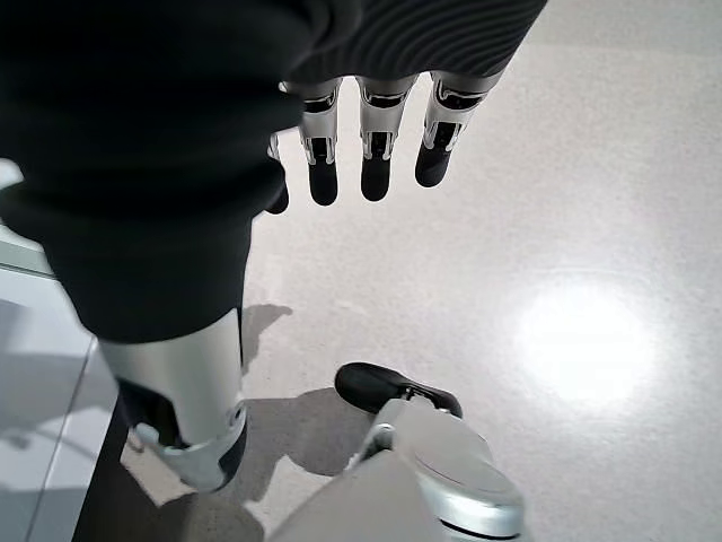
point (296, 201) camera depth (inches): 25
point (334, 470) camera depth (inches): 21
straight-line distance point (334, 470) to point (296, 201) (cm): 45
